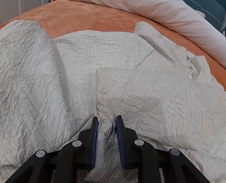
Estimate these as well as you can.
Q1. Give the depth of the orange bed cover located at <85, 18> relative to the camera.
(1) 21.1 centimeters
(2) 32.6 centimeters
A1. (2)

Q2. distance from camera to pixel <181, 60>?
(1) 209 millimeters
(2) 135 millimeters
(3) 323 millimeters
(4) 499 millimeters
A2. (1)

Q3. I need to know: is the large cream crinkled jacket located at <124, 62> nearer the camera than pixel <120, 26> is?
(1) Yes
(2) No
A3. (1)

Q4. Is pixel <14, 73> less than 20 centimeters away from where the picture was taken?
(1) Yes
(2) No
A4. (1)

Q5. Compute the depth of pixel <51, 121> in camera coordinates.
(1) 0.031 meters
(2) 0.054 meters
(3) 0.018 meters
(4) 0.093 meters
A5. (4)

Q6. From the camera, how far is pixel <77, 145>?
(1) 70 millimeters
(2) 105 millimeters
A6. (1)

